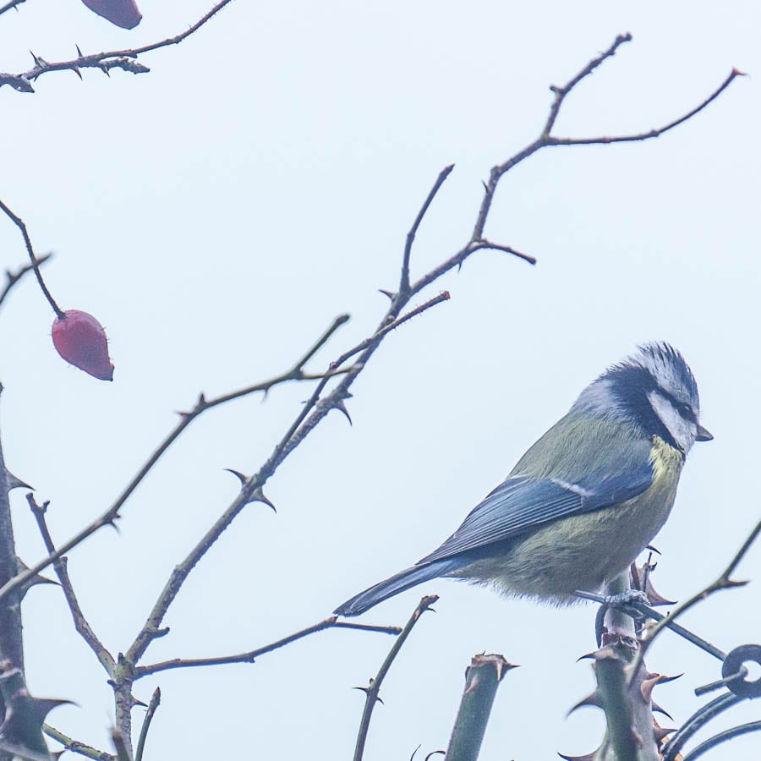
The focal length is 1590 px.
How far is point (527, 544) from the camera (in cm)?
40.8
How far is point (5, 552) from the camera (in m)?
0.245
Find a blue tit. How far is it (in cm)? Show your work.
Position in the image: (576, 490)
Endpoints: (342, 615), (695, 389)
Apparent size = √((695 - 342)² + (615 - 389)²) = 419 px
Physical size ≈ 11.0 cm
Depth = focal length × physical size / apparent size = 1590 × 11.0 / 419 = 41.7 cm
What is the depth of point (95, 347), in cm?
29.1
